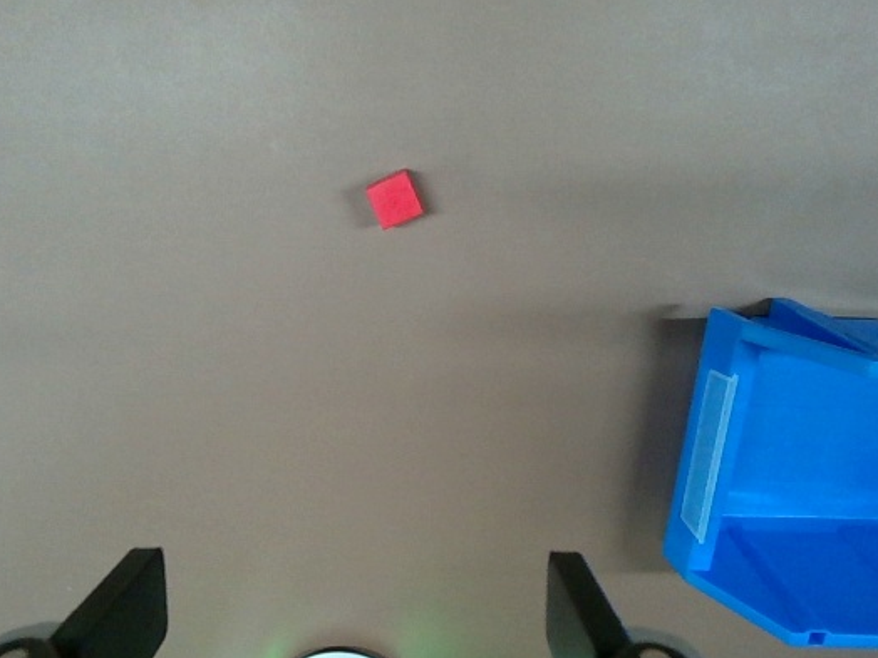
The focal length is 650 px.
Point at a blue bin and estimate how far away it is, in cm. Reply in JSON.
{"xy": [801, 513], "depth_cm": 61.9}
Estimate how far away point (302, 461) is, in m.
0.610
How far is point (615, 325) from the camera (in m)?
0.559
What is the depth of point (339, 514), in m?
0.628
